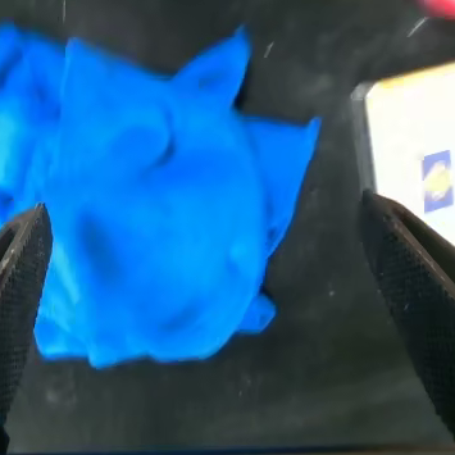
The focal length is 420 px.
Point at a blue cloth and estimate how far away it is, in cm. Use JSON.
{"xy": [162, 174], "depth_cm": 16.0}
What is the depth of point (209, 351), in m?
0.230
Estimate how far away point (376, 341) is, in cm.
25.6
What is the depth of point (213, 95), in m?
0.179
